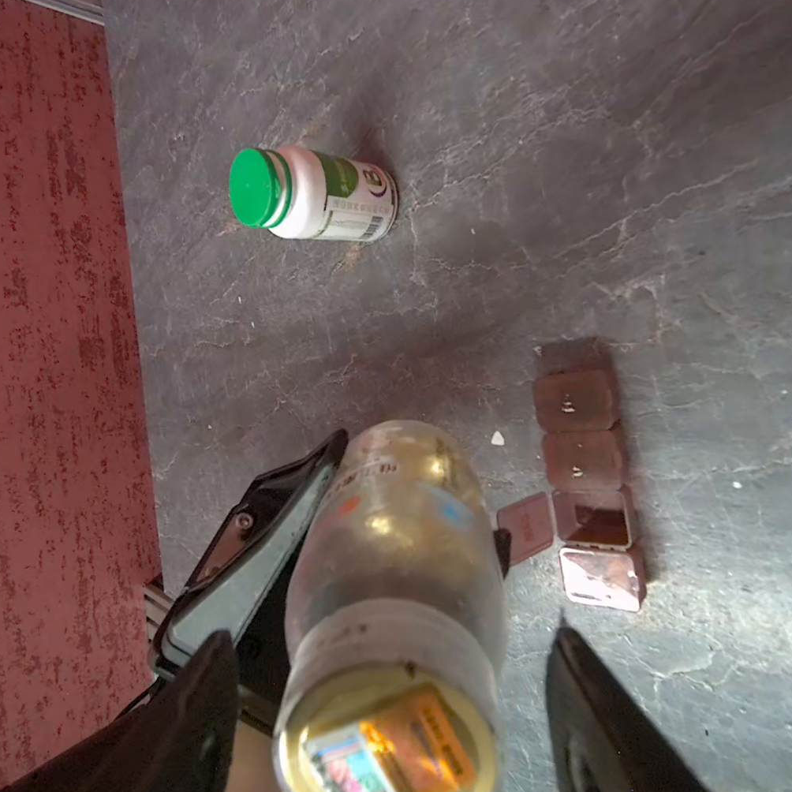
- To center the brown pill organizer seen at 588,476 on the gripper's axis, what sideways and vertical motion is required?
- 10.6 centimetres right, then 8.4 centimetres down
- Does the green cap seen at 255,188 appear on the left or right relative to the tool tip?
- left
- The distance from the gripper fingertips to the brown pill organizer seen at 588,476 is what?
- around 20.7 centimetres
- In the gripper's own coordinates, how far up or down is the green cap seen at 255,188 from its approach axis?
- 3.4 centimetres up
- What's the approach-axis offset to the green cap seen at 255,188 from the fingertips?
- around 24.3 centimetres
